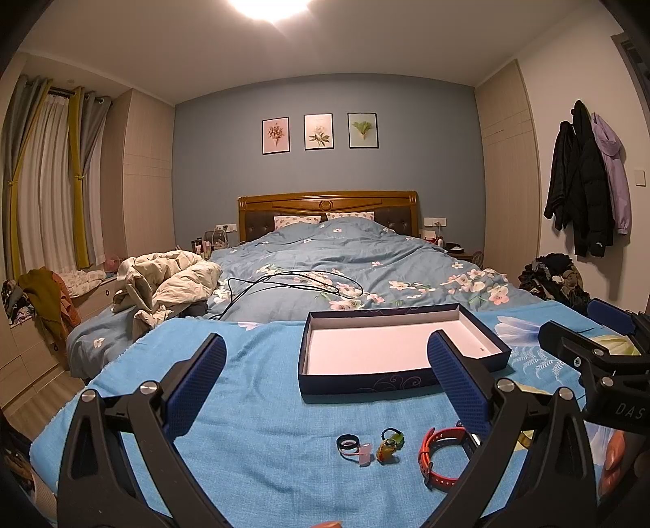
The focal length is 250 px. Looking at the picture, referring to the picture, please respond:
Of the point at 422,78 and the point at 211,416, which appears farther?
the point at 422,78

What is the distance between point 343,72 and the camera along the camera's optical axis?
2.129m

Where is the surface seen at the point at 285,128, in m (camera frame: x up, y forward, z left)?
(1.392, 2.315, 0.423)

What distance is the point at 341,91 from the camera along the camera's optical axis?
218.6 cm

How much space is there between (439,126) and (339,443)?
284.6 centimetres

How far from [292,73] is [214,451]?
2943 millimetres

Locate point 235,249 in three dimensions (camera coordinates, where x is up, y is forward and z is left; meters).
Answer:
(0.099, 1.837, 0.697)

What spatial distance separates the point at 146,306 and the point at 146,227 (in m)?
2.087

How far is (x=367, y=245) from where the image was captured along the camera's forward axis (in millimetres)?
1621

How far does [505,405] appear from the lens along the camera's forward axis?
51mm

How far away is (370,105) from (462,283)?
7.075 ft

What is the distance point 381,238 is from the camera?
1.909 meters

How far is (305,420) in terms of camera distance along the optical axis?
233mm

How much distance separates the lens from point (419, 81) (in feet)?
6.839

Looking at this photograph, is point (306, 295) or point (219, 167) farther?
point (219, 167)

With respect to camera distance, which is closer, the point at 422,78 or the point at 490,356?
the point at 490,356

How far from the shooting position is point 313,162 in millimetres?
2385

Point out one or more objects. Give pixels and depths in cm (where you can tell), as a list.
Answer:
- red watch band [443,457]
- black cable [293,284]
- floral duvet [345,260]: 130.2 cm
- dark blue box lid [366,384]: 27.2 cm
- pink bead [366,455]: 17.7 cm
- black ring [347,441]
